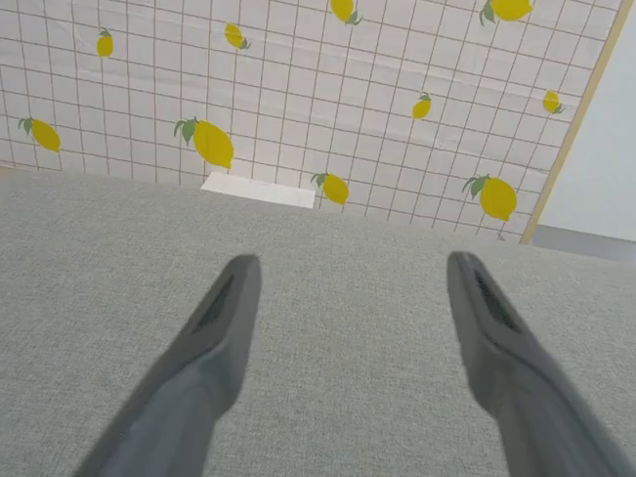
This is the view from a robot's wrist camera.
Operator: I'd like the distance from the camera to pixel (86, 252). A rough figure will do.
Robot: about 35 cm
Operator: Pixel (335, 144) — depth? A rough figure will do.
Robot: about 94 cm
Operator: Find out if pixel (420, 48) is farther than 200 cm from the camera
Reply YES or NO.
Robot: NO
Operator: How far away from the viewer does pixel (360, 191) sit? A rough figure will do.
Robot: about 99 cm
